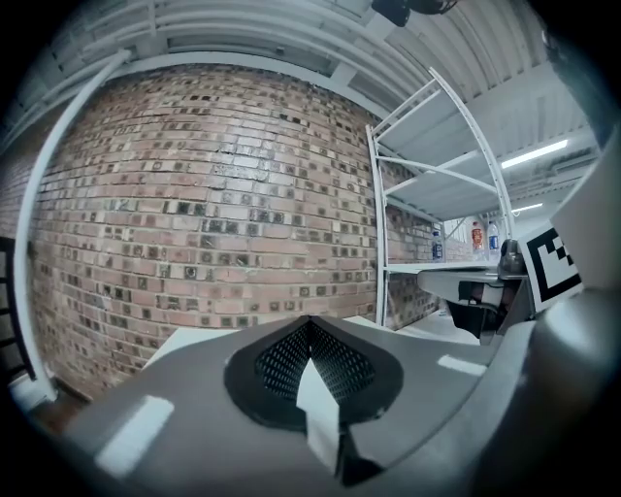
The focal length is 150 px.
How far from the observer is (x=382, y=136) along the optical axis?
0.844 m

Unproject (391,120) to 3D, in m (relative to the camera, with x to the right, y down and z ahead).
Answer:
(0.590, -0.919, 0.790)

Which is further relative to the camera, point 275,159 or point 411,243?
point 411,243

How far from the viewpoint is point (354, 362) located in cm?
6.0

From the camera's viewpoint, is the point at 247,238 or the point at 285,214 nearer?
the point at 247,238

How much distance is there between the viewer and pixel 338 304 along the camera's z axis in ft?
2.232

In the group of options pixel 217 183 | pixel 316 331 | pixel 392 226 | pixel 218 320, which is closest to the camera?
pixel 316 331

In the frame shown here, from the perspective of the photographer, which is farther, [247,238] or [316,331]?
[247,238]

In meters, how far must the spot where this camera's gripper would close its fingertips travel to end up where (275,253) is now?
0.504

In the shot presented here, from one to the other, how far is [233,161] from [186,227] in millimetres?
345

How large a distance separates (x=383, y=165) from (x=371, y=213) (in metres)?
0.501

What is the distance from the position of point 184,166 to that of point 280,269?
24.30 inches

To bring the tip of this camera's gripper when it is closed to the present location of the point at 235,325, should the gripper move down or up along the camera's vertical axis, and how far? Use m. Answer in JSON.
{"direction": "down", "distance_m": 0.257}

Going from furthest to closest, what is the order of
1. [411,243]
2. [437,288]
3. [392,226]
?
[411,243]
[392,226]
[437,288]

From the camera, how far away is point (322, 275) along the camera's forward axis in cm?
66.4

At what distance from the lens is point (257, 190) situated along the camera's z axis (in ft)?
1.924

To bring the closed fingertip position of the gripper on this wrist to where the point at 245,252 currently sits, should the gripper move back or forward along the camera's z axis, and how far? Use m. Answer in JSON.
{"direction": "forward", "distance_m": 0.434}

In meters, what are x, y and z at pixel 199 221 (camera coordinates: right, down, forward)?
(-0.430, -0.096, 0.484)

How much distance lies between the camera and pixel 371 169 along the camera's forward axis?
2.950 ft

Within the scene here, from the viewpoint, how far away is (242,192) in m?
0.560

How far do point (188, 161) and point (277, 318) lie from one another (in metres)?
0.779

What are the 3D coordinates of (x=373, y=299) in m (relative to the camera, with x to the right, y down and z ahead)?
(0.358, 0.304, 0.774)

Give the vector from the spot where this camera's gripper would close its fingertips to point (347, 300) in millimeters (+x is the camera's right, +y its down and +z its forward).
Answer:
(181, 221, 594)

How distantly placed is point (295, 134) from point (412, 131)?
2.673 feet

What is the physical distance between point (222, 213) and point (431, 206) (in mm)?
1345

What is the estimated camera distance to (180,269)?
0.439m

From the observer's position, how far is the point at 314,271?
65.0cm
